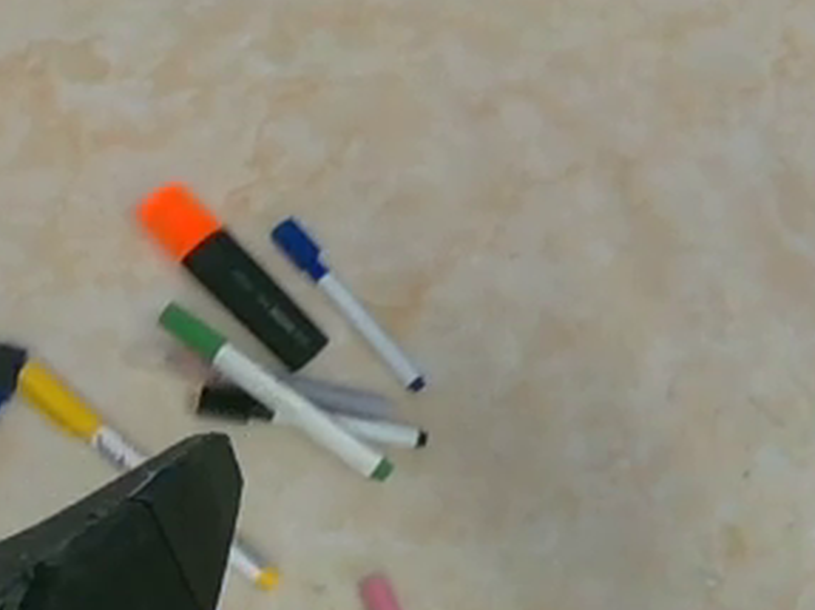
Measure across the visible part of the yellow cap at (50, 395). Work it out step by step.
True size: about 4.0 cm
Opposite edges: (23, 371), (93, 434)
Size in pixels = sqrt((93 - 23)^2 + (434 - 371)^2) = 94 px
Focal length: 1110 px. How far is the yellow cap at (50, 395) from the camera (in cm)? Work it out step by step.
Depth = focal length * true size / size in pixels = 1110 * 4.0 / 94 = 47.2 cm
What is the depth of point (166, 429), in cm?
48.9
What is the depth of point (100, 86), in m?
0.541
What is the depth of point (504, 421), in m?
0.544
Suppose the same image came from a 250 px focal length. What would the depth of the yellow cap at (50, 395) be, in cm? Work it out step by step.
Depth = focal length * true size / size in pixels = 250 * 4.0 / 94 = 10.6 cm
